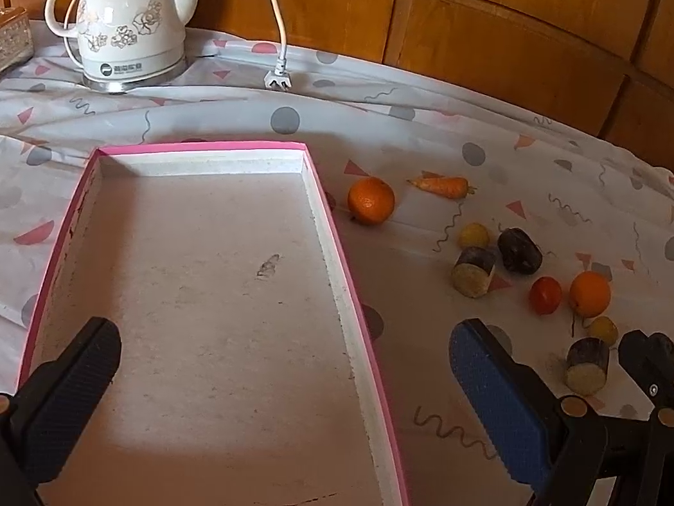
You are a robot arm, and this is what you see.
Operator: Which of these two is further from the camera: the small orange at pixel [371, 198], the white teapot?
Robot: The white teapot lies farther out.
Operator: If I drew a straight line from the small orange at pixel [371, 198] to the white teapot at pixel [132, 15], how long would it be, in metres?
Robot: ~0.346 metres
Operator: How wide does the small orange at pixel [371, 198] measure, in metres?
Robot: It measures about 0.037 metres.
